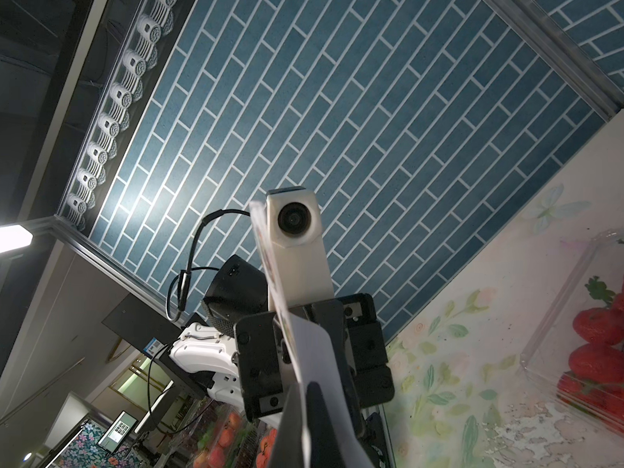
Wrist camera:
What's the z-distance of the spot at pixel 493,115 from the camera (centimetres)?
59.8 centimetres
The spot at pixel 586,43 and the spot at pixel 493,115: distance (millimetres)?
164 millimetres
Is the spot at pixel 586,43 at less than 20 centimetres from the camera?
no
